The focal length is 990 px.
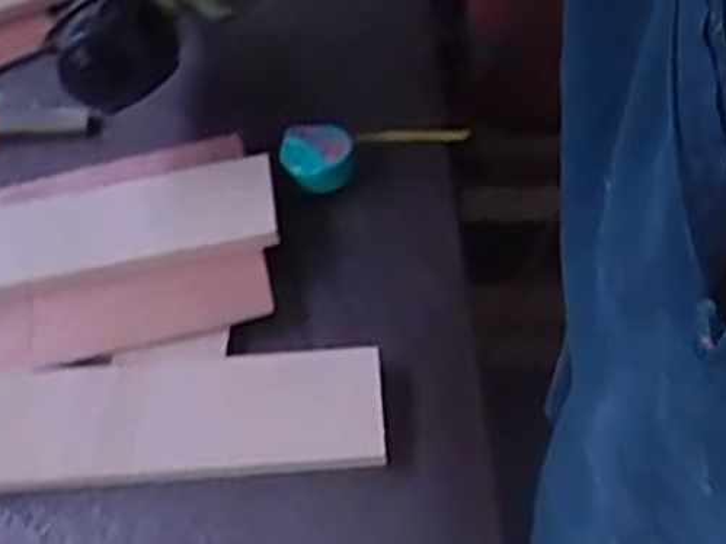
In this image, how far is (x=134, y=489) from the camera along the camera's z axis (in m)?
0.754

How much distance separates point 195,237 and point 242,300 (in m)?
0.077

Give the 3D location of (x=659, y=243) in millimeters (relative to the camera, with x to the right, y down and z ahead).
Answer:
(91, -9, 302)

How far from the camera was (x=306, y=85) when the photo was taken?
133.3 centimetres

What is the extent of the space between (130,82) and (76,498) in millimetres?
369

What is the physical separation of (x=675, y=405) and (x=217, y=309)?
0.584 metres

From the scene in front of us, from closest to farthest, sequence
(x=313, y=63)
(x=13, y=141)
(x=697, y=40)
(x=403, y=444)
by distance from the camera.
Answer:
(x=697, y=40) < (x=403, y=444) < (x=13, y=141) < (x=313, y=63)

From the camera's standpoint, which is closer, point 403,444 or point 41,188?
point 403,444

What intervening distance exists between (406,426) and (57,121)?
54.9cm

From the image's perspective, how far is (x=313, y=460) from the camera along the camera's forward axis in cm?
75.5

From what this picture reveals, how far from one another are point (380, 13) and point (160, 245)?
66.1 centimetres

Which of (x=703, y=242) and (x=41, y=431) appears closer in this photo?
(x=703, y=242)

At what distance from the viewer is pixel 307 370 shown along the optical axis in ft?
2.607

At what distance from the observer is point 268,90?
125.7 cm

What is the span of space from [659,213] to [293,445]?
1.655ft

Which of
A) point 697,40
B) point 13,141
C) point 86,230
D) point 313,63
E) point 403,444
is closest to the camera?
point 697,40

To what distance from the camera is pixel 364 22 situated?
4.517 feet

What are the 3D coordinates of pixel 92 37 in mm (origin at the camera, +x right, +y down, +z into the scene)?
(-236, -205, 870)

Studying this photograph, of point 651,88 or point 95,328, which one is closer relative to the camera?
point 651,88

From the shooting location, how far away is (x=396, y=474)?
2.434 ft

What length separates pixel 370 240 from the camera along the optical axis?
900 mm

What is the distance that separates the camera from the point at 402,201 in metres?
0.947

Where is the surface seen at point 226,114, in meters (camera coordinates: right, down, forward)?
(-0.165, -0.191, 1.203)
